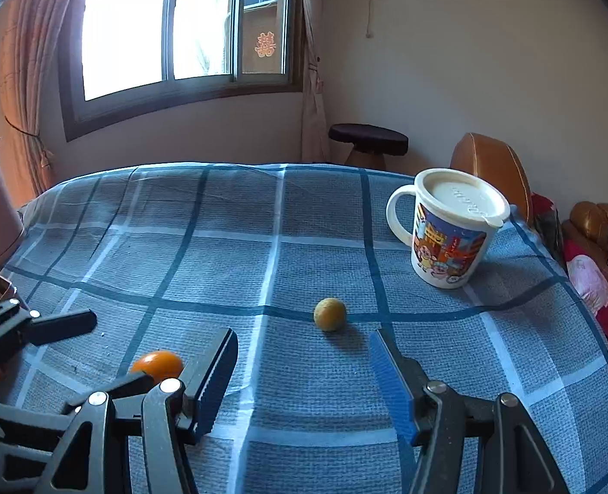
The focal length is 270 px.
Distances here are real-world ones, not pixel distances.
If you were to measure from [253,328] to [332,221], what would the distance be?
159 mm

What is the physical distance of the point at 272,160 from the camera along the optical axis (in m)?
2.061

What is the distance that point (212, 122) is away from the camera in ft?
4.688

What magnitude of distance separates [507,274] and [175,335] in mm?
327

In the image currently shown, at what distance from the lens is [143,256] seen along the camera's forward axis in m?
0.264

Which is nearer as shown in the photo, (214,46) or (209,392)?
(209,392)

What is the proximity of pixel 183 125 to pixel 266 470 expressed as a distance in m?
1.557

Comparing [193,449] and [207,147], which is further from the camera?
[207,147]

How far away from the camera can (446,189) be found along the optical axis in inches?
8.98

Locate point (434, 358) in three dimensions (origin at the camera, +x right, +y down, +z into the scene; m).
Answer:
(0.104, 0.087, 0.178)

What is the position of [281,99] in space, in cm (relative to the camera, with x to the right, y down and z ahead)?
(-17.0, -117.0, 186.7)

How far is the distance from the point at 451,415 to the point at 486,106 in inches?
92.40

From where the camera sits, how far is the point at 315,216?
0.307 m

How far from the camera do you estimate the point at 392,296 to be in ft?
0.769

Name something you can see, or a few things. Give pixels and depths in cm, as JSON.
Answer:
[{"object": "dark stool", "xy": [368, 139], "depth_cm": 172.2}, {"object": "orange fruit", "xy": [156, 364], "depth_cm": 13.4}, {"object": "lidded cartoon mug", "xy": [454, 234], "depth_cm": 19.9}, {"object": "small yellow-brown fruit", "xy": [330, 314], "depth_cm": 19.5}]

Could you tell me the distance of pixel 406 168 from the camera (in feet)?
7.133

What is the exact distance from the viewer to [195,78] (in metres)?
1.228

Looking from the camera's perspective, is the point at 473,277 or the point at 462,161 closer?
the point at 473,277
